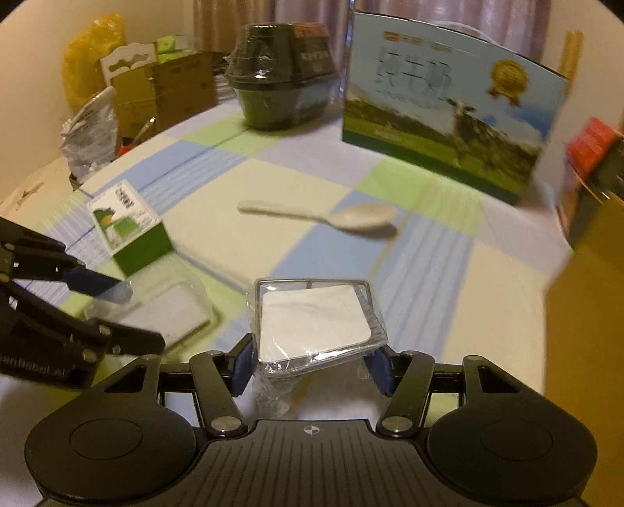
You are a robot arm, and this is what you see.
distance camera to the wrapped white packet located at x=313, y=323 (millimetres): 130
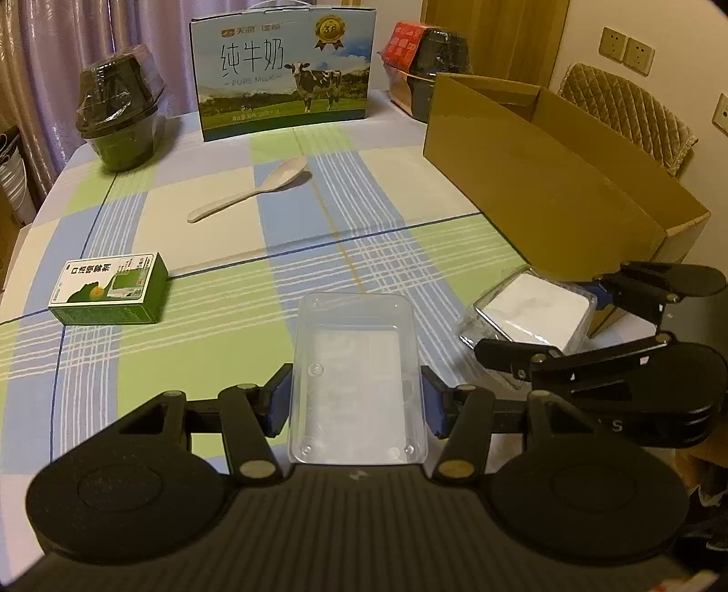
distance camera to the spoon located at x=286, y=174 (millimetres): 374
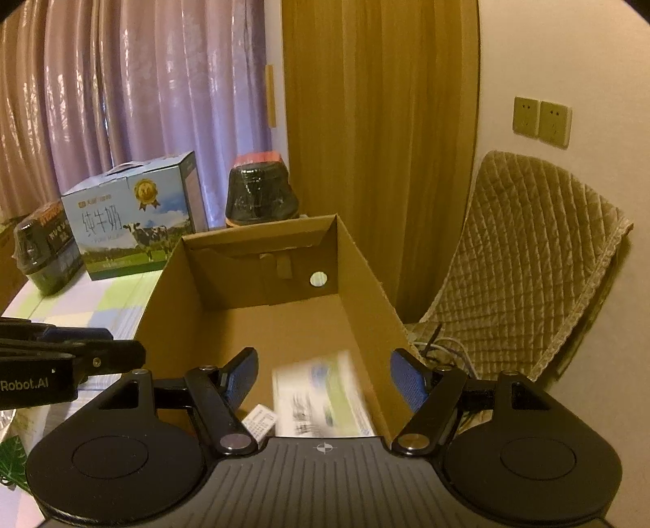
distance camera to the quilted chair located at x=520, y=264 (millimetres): 542
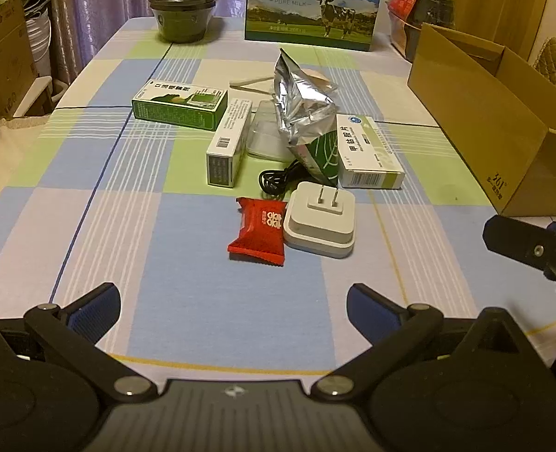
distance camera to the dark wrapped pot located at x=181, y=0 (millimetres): 503
